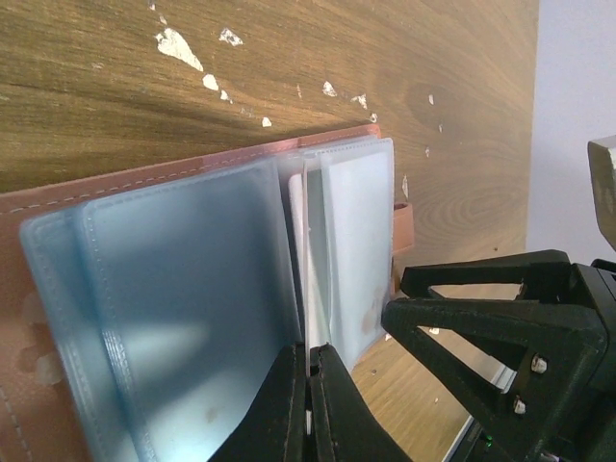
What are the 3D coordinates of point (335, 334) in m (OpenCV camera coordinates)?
(0.011, 0.038, 0.146)

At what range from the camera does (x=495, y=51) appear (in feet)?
1.072

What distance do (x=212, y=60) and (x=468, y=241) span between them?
0.854 feet

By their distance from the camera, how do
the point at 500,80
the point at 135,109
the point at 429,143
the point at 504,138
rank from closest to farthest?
the point at 135,109
the point at 429,143
the point at 500,80
the point at 504,138

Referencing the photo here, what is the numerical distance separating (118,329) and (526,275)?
0.181 metres

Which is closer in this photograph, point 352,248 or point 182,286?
point 182,286

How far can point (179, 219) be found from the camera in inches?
3.49

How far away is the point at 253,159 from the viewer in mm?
118

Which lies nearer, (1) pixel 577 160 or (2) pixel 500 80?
(2) pixel 500 80

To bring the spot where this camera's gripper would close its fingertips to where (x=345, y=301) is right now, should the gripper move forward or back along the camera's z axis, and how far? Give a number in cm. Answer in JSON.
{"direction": "forward", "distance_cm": 5.2}

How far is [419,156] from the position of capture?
21.8 cm

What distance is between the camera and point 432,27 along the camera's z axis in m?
0.220

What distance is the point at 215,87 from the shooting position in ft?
0.353

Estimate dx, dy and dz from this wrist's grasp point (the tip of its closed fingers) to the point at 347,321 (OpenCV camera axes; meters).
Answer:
(0.016, 0.000, 0.054)

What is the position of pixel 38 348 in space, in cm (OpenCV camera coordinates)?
(-5.4, 2.3, 7.5)

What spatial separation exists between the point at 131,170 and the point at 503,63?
14.85 inches

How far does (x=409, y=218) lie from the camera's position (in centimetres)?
18.9

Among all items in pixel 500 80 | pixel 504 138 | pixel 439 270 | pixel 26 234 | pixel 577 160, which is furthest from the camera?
pixel 577 160

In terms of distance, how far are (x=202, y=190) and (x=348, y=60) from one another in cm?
10.0

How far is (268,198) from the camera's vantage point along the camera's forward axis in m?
0.115

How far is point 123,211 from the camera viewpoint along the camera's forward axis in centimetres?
7.7

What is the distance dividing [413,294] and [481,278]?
0.037 m

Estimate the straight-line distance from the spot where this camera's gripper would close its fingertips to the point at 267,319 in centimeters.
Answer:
2.7

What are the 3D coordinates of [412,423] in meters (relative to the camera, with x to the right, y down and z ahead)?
(0.069, 0.122, 0.243)

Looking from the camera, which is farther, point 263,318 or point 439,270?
point 439,270

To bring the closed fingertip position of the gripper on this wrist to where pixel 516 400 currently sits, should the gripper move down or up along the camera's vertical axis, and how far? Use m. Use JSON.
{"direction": "down", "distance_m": 0.031}

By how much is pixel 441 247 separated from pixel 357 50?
5.83 inches
